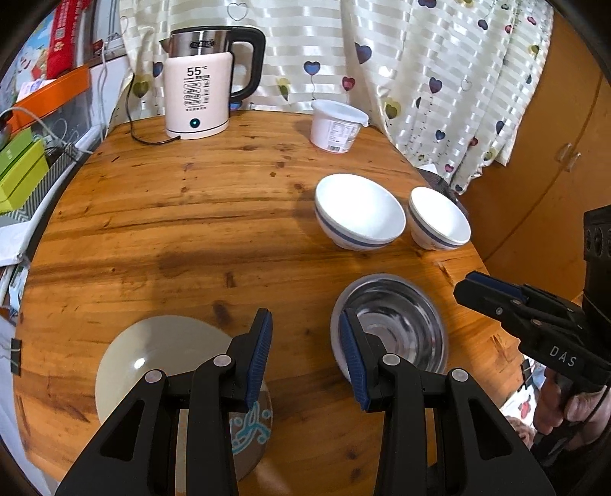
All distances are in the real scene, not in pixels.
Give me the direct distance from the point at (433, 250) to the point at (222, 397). 0.329 m.
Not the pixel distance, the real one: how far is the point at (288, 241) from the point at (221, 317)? 0.122 m.
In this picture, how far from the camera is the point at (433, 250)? 0.306 m.
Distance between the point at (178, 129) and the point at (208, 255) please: 0.315 m.
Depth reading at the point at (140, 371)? 0.144 m.
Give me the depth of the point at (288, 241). 0.283 m.
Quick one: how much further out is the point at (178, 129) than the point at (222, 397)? 0.307 m.
